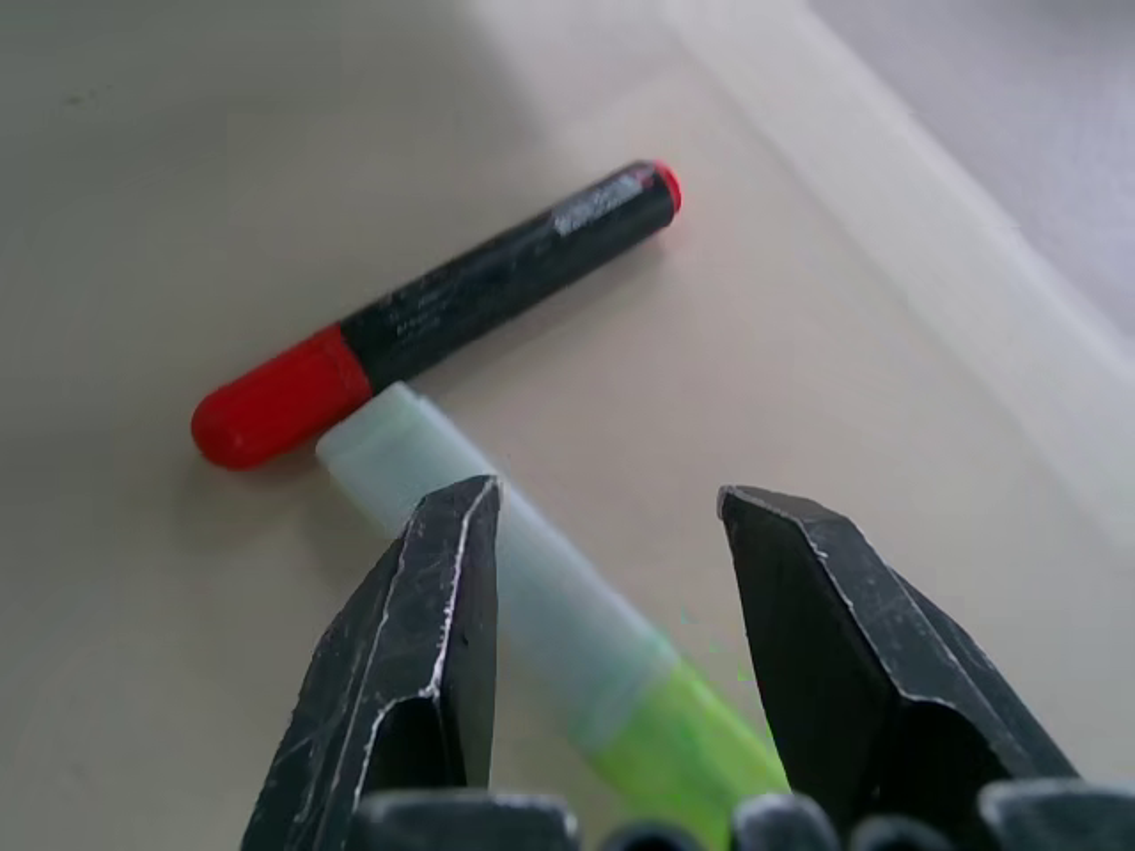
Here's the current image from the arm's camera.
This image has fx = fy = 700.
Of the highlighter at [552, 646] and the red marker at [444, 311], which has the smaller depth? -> the highlighter
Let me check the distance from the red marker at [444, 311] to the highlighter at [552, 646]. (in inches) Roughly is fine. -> 3 inches
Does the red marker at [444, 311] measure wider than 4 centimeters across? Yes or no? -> no
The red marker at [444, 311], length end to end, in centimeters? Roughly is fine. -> 11 centimeters
